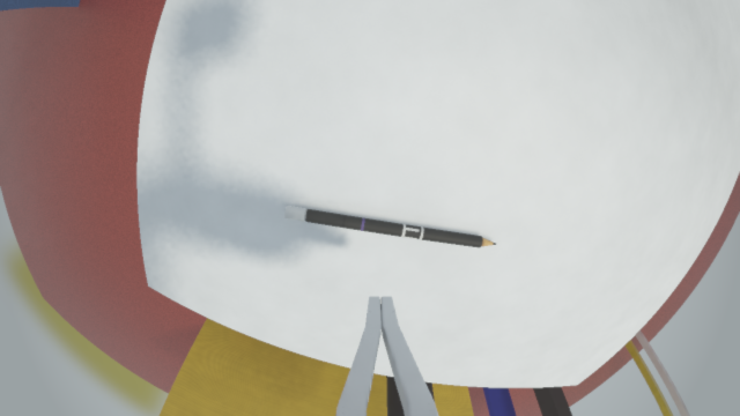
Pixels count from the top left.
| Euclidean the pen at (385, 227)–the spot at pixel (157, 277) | 24 centimetres |
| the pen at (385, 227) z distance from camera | 17 centimetres |
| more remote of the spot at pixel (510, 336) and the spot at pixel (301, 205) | the spot at pixel (510, 336) |
